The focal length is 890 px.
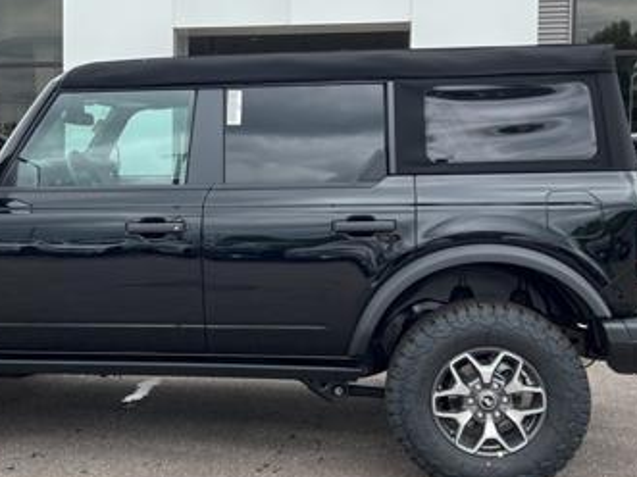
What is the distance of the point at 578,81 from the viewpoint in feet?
12.4

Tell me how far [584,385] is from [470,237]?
0.74 m

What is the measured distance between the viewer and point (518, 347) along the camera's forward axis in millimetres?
3673

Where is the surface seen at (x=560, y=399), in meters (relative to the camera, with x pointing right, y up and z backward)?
(0.96, -0.64, -3.68)

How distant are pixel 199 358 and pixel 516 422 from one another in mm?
1345

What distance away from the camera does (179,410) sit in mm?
4764

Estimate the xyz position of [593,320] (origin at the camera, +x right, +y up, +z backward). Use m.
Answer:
(1.11, -0.33, -3.75)

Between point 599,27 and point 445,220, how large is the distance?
9.11 m

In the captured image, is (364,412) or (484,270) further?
(364,412)

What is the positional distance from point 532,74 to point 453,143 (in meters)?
0.42

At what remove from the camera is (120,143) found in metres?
3.91

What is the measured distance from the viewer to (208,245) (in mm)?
3716

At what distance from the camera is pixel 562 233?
145 inches

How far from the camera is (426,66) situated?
12.5 ft

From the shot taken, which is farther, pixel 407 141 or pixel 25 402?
pixel 25 402

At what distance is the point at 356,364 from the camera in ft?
12.7

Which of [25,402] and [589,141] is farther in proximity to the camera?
[25,402]

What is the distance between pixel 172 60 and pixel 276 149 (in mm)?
621

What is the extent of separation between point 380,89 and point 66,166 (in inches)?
56.2

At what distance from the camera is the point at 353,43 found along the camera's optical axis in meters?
11.1

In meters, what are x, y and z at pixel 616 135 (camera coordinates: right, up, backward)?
(1.20, 0.42, -3.75)
